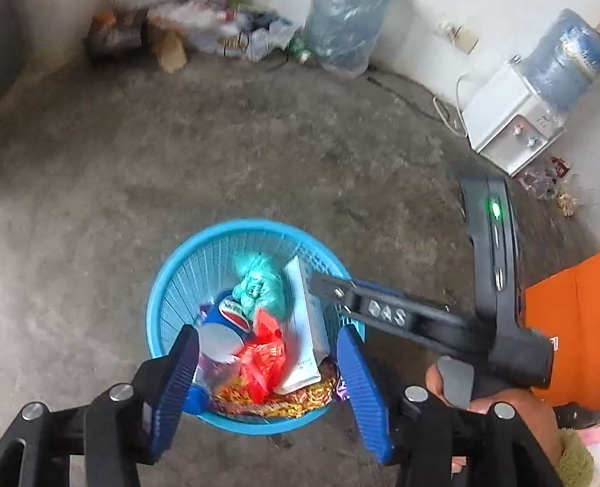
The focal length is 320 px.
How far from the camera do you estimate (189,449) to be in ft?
1.355

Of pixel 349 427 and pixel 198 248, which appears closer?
pixel 198 248

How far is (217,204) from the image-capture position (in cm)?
61.7

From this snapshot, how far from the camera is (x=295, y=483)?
1.438ft

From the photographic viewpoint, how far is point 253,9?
94.1cm

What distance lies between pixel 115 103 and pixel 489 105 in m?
1.266

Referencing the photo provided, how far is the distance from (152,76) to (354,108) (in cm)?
60.3

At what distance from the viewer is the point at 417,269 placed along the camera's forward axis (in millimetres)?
708

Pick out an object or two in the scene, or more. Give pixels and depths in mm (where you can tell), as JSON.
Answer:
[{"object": "blue plastic basket", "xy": [167, 281], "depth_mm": 328}, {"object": "orange box", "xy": [591, 322]}, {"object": "blurred red wrapper", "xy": [268, 357]}, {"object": "water jug", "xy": [344, 16]}, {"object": "water dispenser", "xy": [519, 117]}, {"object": "yellow snack packet", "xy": [278, 404]}]

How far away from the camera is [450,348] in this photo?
13.1 centimetres

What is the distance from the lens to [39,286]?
0.432 metres

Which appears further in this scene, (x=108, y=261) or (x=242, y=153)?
(x=242, y=153)

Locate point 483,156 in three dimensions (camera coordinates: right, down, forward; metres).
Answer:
(0.739, -0.348, 1.066)

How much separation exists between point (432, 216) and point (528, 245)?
0.526 m

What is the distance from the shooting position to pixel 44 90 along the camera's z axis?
1.983ft

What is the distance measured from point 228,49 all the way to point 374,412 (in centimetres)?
101.2

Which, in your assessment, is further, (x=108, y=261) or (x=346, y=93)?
(x=346, y=93)

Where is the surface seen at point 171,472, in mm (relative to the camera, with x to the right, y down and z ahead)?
(-201, 379, 385)
